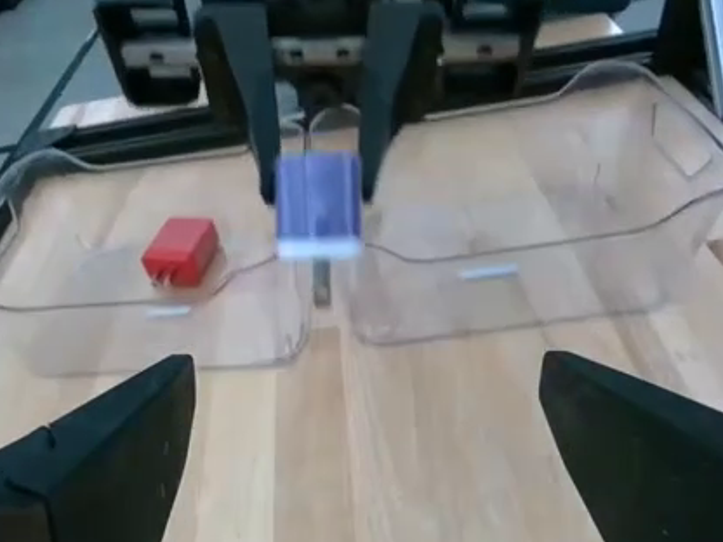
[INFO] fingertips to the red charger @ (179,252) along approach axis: 35 centimetres.
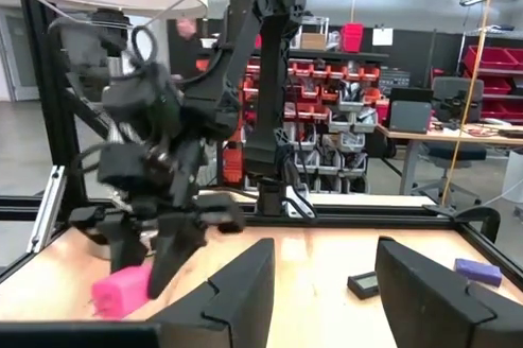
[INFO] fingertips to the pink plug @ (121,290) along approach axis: 14 centimetres.
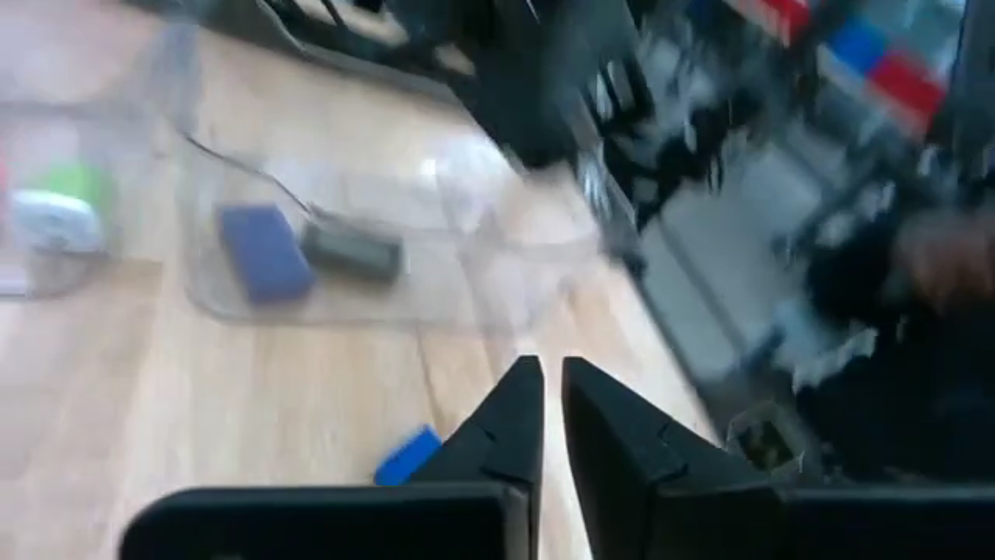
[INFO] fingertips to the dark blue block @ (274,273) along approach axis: 18 centimetres.
